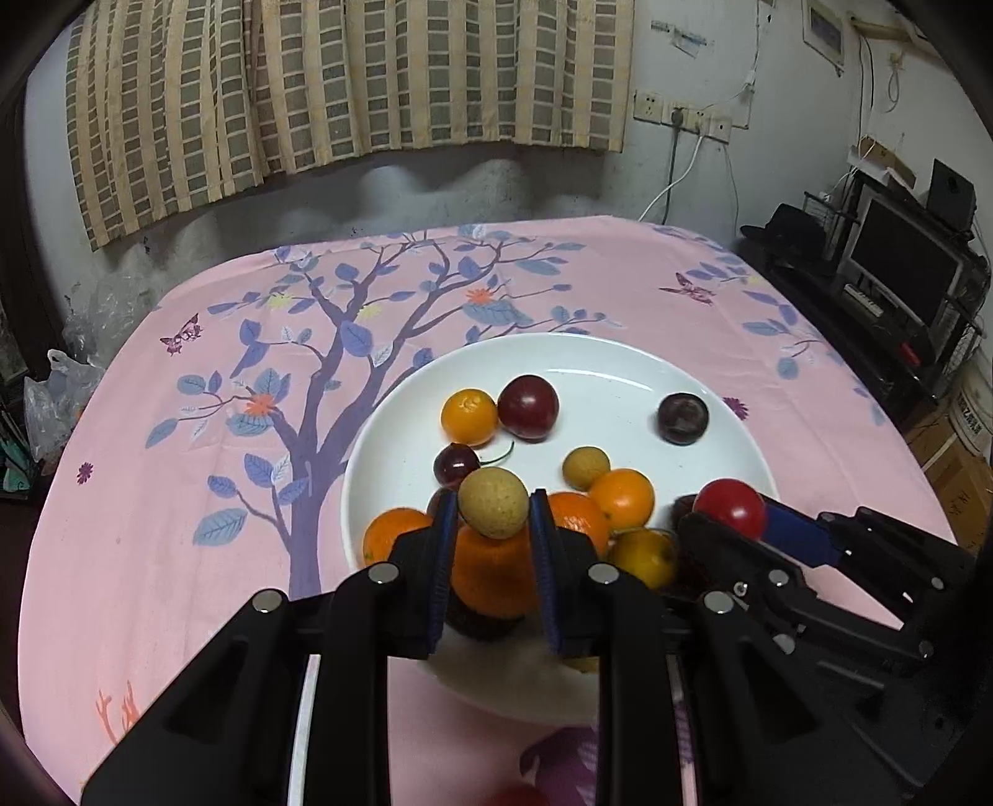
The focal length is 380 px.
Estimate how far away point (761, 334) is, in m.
0.34
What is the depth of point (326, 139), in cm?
55.8
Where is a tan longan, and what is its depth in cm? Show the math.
Pixel: (494, 503)
Endpoints: (493, 467), (493, 539)
Size in the image = 539 - 467 = 72 px
True size ~ 2.4 cm
Distance = focal length * true size / size in the image = 380 * 2.4 / 72 = 12.7 cm
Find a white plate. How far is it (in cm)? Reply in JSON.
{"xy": [621, 354], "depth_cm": 27.7}
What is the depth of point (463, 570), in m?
0.14
